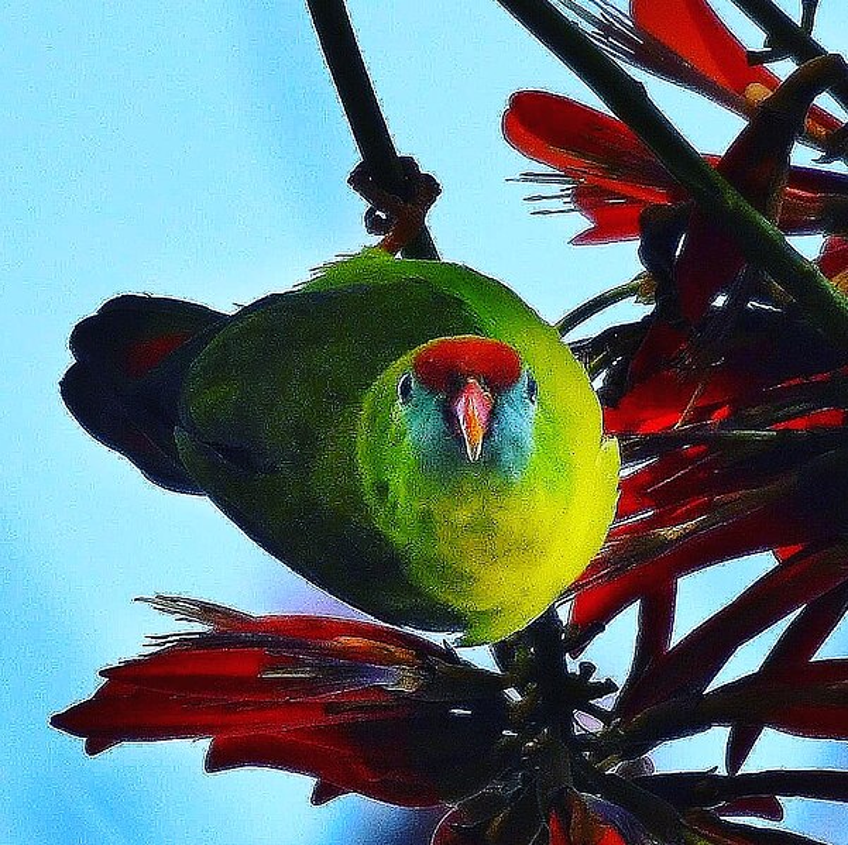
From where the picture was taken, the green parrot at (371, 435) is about 0.282 m away.
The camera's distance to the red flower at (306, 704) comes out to 0.279 m.
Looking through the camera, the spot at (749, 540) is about 0.287 m away.
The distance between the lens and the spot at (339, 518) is 0.286 m.
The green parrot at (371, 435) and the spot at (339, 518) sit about 0.015 m from each other.
